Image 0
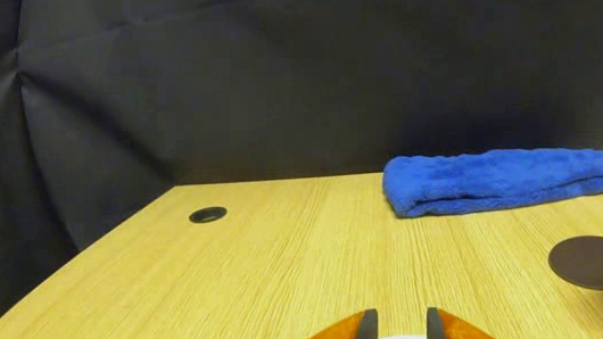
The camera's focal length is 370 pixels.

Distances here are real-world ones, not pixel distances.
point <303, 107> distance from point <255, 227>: 221 millimetres
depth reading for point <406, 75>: 496 millimetres
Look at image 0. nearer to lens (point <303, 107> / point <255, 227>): Point <255, 227>
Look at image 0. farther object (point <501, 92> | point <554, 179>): Point <501, 92>
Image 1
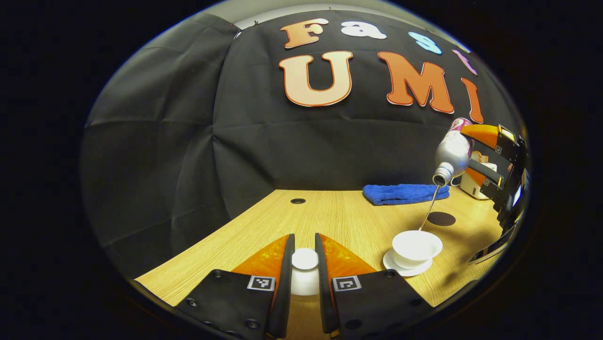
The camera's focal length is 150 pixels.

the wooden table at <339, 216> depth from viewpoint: 407 millimetres
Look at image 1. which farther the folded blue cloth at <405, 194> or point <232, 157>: Point <232, 157>
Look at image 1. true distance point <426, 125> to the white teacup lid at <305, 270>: 682 millimetres
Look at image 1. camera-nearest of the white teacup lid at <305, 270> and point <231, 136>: The white teacup lid at <305, 270>
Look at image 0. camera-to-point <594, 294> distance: 200 millimetres
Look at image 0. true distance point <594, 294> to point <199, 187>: 616 millimetres
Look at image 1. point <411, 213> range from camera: 355 millimetres
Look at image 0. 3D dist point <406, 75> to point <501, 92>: 146 millimetres
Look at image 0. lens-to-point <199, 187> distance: 653 millimetres
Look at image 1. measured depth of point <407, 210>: 380 millimetres
